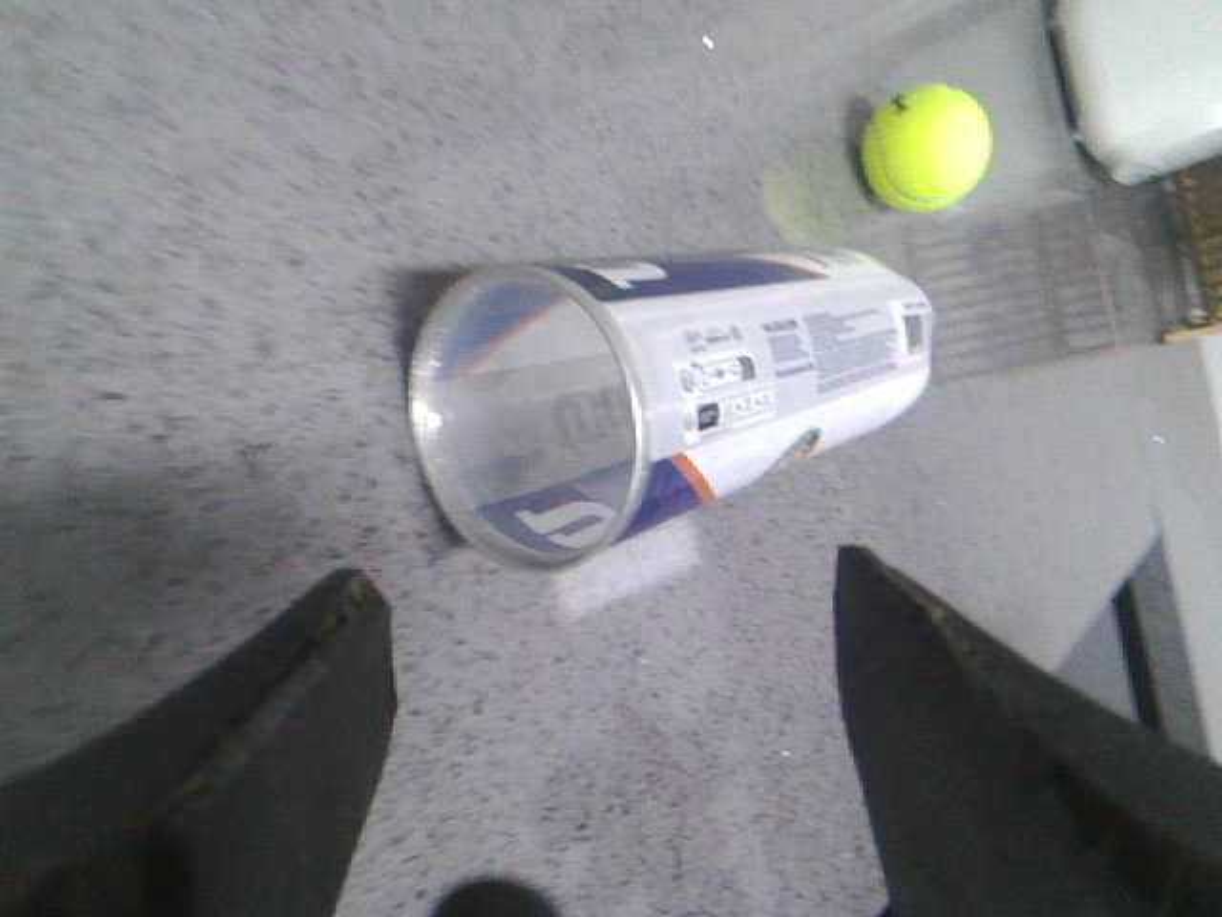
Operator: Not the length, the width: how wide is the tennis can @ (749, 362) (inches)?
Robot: About 2.5 in, judging by the image.
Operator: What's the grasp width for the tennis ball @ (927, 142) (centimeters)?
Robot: About 6.4 cm, judging by the image.
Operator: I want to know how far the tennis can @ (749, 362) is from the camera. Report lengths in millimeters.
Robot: Looks like 235 mm.
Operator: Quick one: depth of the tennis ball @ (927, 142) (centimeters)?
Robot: The depth is 47.8 cm.
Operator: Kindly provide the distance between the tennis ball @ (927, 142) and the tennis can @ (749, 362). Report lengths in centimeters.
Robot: I get 30.1 cm.
